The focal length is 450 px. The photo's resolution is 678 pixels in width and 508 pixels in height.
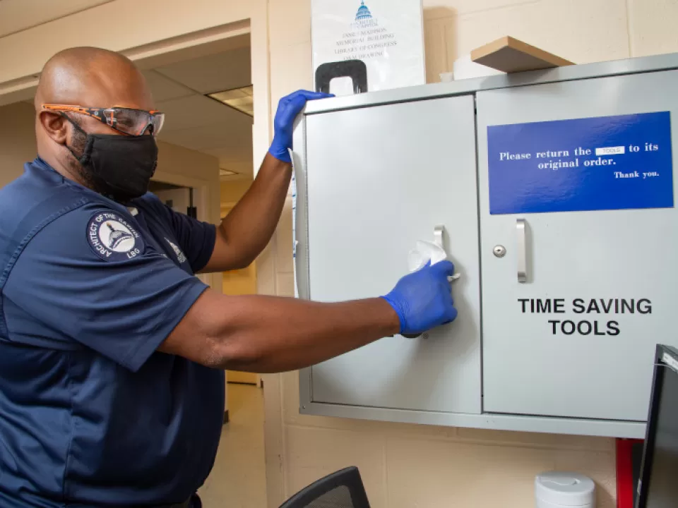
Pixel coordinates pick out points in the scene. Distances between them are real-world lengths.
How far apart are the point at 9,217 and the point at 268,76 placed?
91 cm

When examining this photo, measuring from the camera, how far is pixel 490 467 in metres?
1.30

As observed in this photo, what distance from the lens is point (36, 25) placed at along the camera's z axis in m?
2.06

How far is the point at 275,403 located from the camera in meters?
1.52

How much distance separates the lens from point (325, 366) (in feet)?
3.80

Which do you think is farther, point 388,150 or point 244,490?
point 244,490

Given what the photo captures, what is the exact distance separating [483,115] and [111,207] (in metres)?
0.84

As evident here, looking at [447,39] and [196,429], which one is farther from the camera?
[447,39]

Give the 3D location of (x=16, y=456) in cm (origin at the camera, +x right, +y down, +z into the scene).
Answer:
(-70, 44, 99)

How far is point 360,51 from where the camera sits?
1279 mm

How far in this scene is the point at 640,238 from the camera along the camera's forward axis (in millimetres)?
914

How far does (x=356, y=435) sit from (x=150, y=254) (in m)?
0.88

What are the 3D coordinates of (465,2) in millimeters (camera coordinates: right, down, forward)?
(366, -728, 1313)

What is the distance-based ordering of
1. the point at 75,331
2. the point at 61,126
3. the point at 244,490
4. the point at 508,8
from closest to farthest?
1. the point at 75,331
2. the point at 61,126
3. the point at 508,8
4. the point at 244,490

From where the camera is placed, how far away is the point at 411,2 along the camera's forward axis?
1237 millimetres

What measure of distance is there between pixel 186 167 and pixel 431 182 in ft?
12.5

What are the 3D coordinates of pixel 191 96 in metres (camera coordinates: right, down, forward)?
(-0.99, -1.06, 3.05)

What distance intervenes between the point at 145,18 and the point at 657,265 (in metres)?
1.90

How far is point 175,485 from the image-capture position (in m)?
1.02

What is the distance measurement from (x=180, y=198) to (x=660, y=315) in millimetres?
4212

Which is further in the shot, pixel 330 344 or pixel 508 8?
pixel 508 8

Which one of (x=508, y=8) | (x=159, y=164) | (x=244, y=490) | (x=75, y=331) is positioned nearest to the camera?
(x=75, y=331)

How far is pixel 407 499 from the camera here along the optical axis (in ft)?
4.52
